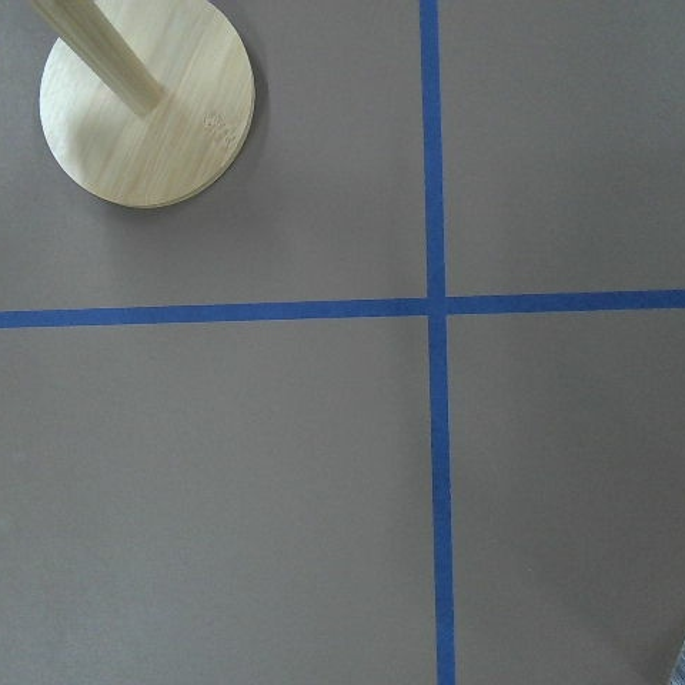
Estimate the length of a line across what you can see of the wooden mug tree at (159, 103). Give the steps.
Real span ~ 12.6 cm
Endpoints: (40, 103), (253, 103)
Apparent span = 253 - 40 = 213 px
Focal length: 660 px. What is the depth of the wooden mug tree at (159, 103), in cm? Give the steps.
Distance from the camera = focal length * real span / apparent span = 660 * 12.6 / 213 = 39.0 cm
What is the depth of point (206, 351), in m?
0.39
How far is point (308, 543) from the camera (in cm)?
38.1
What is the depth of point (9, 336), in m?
0.41
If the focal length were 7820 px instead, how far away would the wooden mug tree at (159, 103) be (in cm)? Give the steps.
Distance from the camera = focal length * real span / apparent span = 7820 * 12.6 / 213 = 462.6 cm
